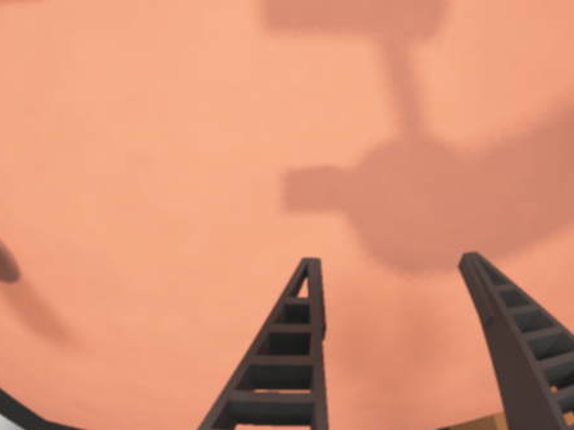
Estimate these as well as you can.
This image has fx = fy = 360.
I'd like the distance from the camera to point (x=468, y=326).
approximately 269mm
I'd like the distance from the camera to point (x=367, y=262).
approximately 214mm
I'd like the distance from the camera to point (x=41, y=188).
approximately 180mm
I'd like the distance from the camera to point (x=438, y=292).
approximately 235mm
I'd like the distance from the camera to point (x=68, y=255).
approximately 216mm
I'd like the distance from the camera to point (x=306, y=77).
approximately 143mm
